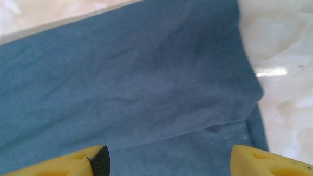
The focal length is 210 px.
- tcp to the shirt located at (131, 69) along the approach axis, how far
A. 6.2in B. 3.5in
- B
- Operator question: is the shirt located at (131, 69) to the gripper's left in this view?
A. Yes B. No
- A
